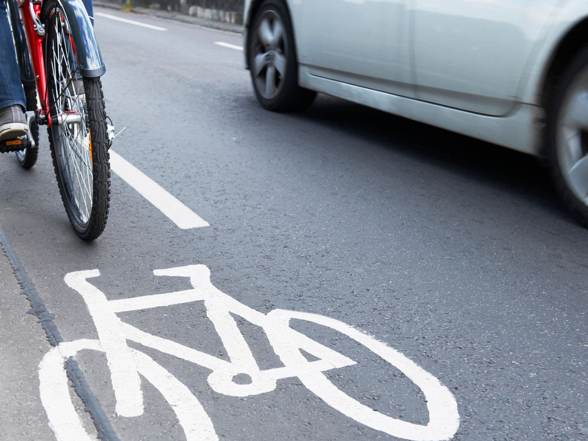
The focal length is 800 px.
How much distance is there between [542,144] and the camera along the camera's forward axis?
4.02 metres

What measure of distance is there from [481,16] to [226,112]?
106 inches

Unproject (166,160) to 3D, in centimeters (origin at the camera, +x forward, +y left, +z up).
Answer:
(494, 78, 37)

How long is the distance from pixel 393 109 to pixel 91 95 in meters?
2.30

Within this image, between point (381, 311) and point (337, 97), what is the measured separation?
367 cm

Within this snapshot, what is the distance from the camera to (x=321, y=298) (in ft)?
9.94

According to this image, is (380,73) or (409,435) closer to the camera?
(409,435)

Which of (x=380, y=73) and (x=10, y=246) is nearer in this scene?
(x=10, y=246)

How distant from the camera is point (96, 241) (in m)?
3.60

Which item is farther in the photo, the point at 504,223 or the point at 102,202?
the point at 504,223

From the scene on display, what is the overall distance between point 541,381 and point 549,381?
0.08 ft

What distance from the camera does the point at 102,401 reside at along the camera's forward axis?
2.28 metres

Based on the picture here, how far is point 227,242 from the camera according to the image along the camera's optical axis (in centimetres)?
358

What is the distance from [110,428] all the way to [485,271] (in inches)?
70.4

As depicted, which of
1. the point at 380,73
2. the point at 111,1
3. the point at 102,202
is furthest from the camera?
the point at 111,1

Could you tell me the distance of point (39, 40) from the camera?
376 cm

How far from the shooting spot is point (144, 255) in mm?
3407

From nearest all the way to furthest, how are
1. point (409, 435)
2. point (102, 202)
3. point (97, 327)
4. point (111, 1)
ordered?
point (409, 435)
point (97, 327)
point (102, 202)
point (111, 1)

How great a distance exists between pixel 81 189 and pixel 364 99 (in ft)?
7.27

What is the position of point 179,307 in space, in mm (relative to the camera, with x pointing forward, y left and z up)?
(2909, 416, -318)

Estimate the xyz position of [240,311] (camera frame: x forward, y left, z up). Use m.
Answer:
(2.89, 0.19, -0.33)

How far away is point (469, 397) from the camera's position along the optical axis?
93.2 inches

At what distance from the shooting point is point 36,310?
286 cm
